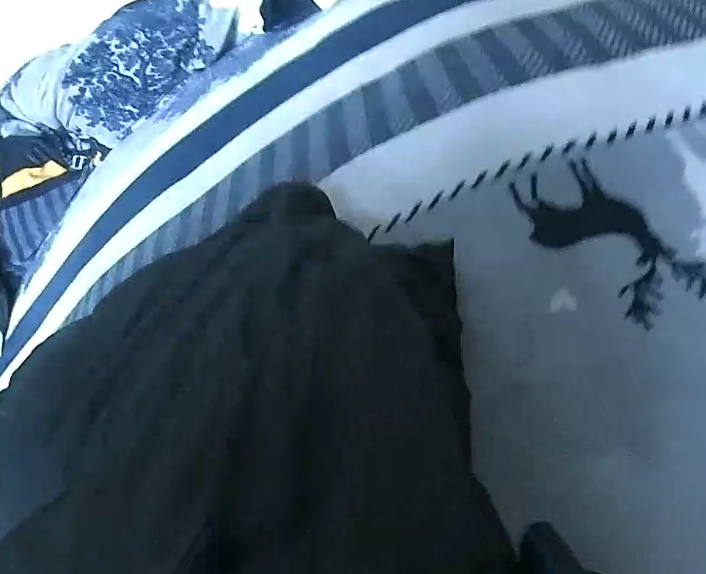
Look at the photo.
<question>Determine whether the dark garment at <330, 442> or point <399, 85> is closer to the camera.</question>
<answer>the dark garment at <330, 442></answer>
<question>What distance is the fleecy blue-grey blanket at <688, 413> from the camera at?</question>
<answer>around 13.1 cm</answer>
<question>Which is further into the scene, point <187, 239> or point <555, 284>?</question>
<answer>point <187, 239></answer>
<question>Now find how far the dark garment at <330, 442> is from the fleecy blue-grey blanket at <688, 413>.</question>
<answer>around 13.5 cm</answer>
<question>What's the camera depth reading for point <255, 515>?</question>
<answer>around 12.2 cm</answer>
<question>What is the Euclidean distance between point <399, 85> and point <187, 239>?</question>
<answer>around 21.8 cm</answer>
